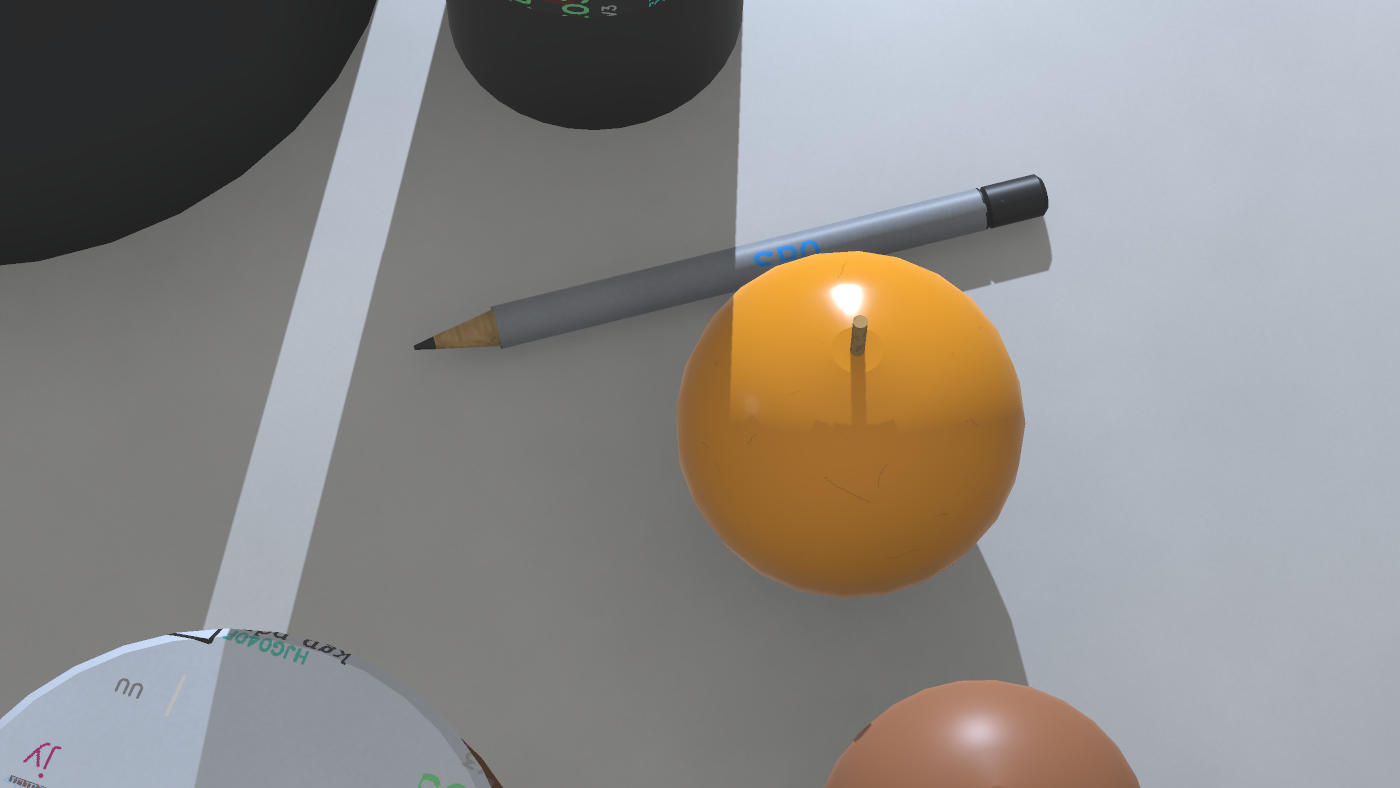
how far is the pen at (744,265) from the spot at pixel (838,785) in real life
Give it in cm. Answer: 12.1
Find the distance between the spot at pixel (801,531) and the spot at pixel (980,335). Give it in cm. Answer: 4.7
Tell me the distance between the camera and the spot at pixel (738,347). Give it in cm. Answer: 52.5
